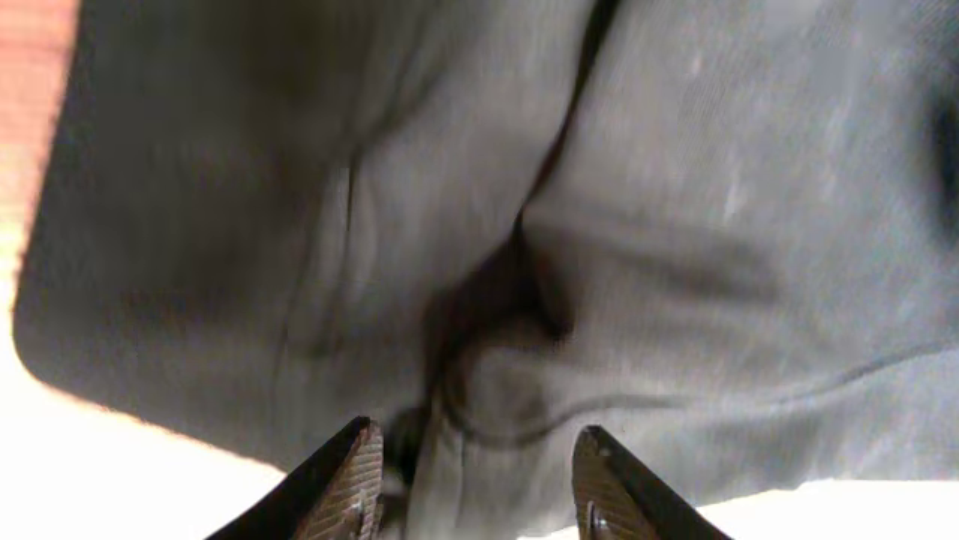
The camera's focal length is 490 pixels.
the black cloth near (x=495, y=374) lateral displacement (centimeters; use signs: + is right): 0.5
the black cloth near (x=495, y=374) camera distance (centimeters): 13.2
